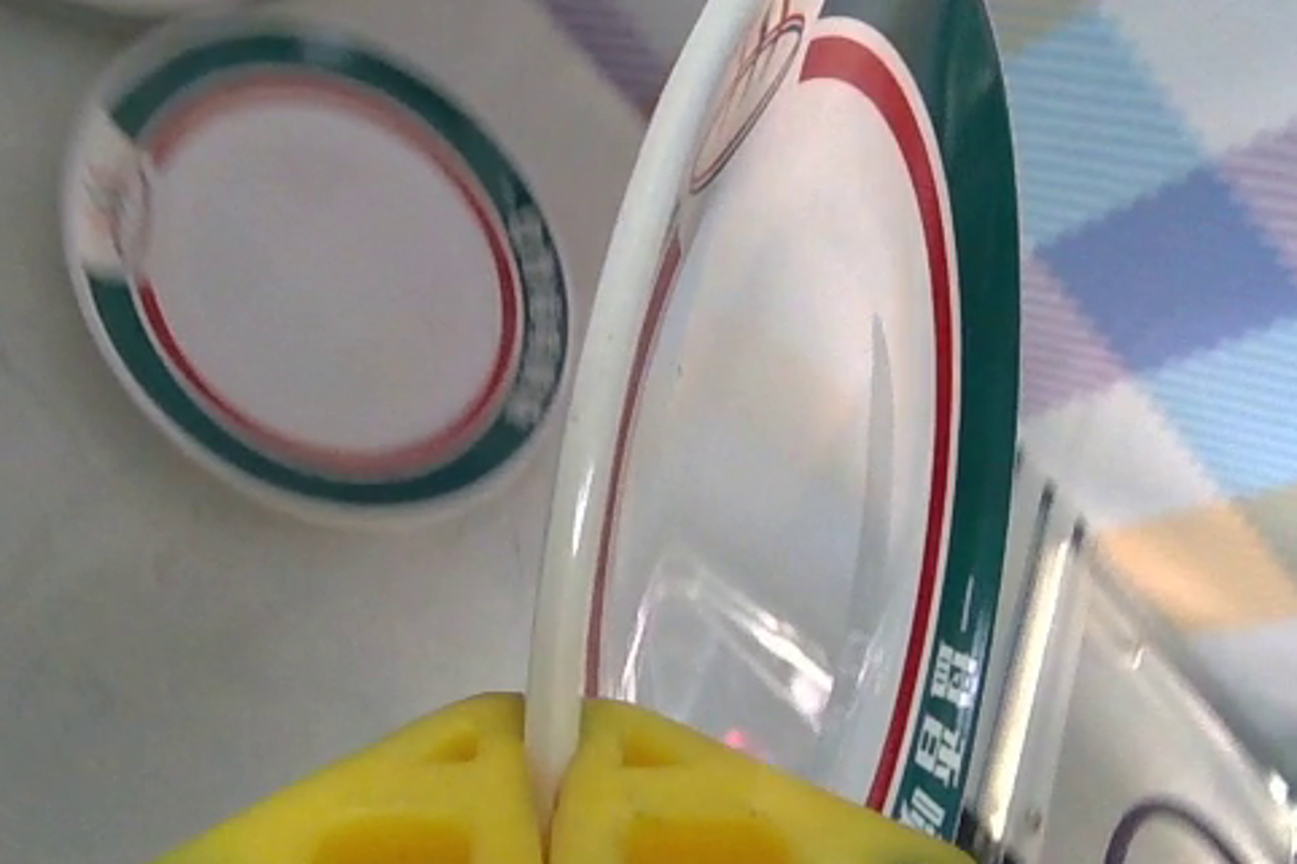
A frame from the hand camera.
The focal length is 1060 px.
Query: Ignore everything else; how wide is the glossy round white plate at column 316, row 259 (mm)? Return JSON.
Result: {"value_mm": 175}
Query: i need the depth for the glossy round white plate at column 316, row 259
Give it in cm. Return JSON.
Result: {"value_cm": 35.9}
